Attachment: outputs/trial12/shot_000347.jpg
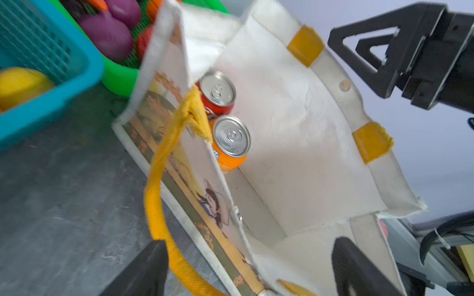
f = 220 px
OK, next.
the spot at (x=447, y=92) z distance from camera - 170 mm
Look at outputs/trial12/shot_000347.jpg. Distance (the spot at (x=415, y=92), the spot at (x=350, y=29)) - 72 mm
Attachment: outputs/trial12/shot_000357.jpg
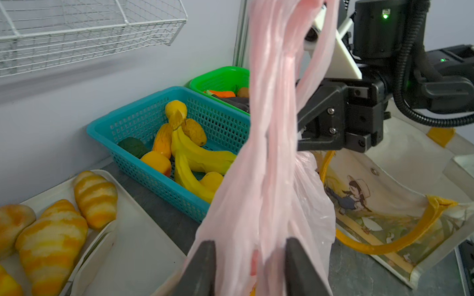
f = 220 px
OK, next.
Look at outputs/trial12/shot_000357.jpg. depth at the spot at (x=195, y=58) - 662 mm
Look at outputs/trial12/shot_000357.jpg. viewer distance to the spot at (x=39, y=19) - 334 mm
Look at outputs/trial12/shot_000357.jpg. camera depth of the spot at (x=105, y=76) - 463 mm
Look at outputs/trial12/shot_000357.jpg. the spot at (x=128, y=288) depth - 349 mm
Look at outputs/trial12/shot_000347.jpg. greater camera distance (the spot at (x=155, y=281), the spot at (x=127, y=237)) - the spot at (x=127, y=237)
